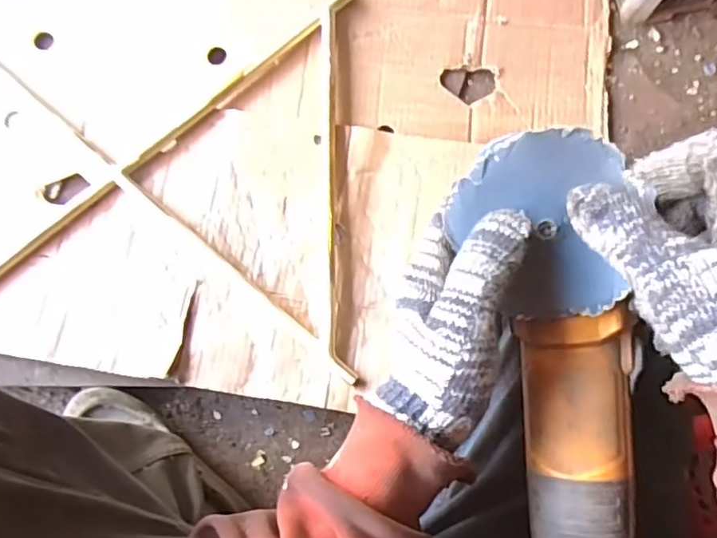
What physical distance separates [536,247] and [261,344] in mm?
378

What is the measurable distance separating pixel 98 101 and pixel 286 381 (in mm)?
403

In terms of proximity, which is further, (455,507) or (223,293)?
(223,293)

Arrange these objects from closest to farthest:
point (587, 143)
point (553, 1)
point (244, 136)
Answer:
point (587, 143), point (244, 136), point (553, 1)

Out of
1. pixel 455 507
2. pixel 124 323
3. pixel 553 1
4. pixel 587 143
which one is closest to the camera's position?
pixel 587 143

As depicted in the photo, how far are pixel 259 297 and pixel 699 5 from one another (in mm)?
637

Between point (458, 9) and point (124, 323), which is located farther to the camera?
point (458, 9)

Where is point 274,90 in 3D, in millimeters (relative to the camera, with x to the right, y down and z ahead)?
(-102, -213, 694)

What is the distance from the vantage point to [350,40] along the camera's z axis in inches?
28.20

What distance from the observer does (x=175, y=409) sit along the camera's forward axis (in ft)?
2.068

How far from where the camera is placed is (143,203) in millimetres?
644

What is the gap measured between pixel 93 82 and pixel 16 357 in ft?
1.108

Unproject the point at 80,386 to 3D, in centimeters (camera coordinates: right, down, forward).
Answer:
(-31.4, 13.3, 60.9)

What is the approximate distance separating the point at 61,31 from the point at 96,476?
0.597 meters

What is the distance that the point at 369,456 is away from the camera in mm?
296

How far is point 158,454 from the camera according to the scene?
48.4 cm

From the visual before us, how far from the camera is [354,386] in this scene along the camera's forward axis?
61.4 cm

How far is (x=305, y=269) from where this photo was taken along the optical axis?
0.648 m

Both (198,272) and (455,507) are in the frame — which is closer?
(455,507)

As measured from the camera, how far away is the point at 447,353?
11.29 inches

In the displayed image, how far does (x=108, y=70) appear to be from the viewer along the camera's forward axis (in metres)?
0.688

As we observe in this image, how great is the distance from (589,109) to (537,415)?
1.629ft

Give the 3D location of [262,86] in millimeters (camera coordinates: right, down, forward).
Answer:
(-117, -218, 695)
